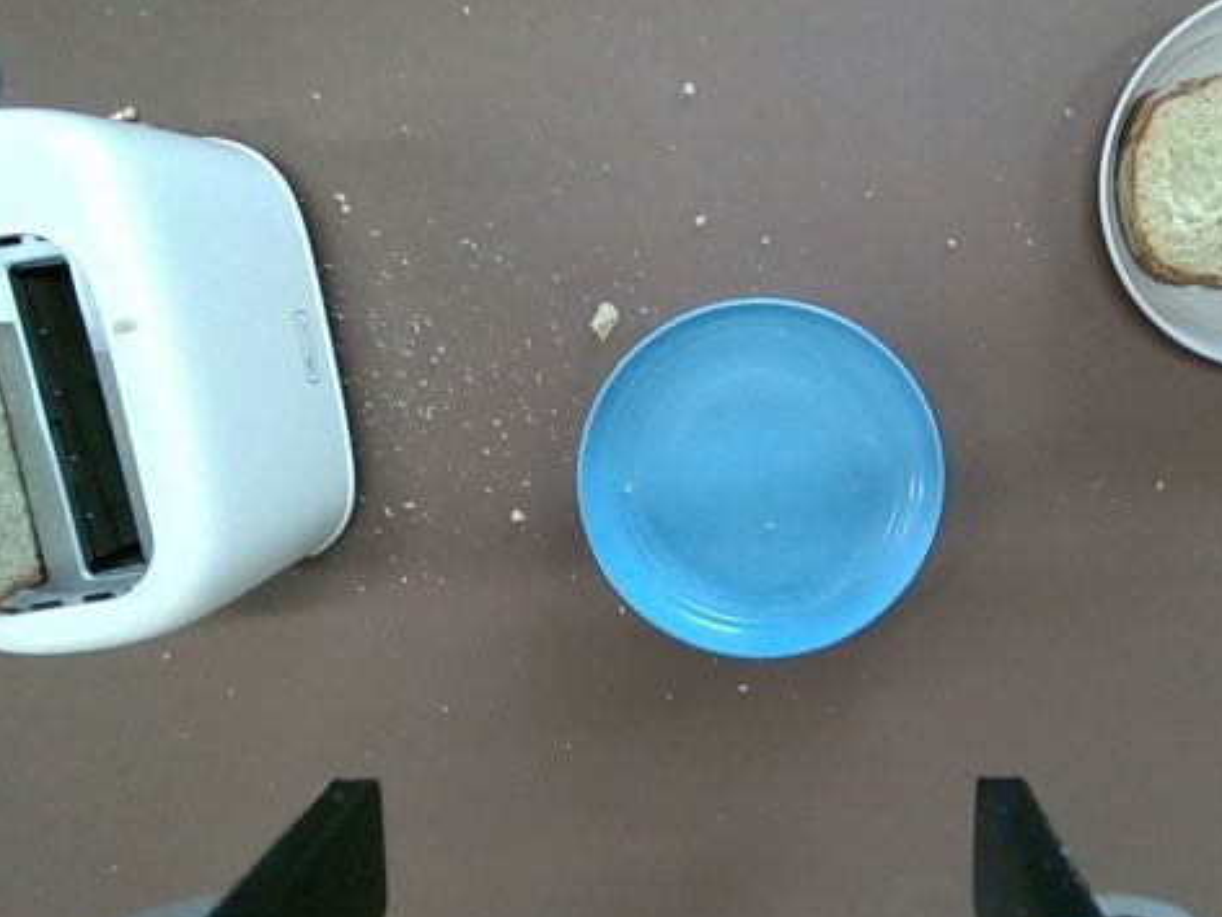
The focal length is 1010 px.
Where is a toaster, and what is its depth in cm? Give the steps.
Position in the image: (130, 265)
Edges: (93, 117), (166, 630)
Span in the image = √((166 − 93)² + (630 − 117)²) = 518 px
True span ≈ 21.0 cm
Distance = focal length × true span ÷ span in the image = 1010 × 21.0 ÷ 518 = 40.9 cm
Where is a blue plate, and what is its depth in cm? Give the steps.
Position in the image: (757, 459)
Edges: (633, 605), (888, 350)
Span in the image = √((888 − 633)² + (605 − 350)²) = 361 px
True span ≈ 19.6 cm
Distance = focal length × true span ÷ span in the image = 1010 × 19.6 ÷ 361 = 54.8 cm
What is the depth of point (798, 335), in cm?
54.1
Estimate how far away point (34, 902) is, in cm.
60.7
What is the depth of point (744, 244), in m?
0.55
